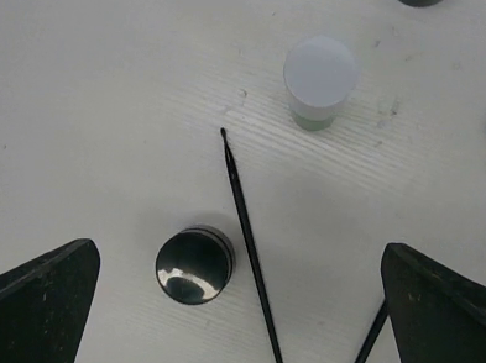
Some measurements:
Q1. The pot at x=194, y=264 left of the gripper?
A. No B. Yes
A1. B.

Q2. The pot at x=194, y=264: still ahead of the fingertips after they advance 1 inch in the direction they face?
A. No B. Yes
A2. B.

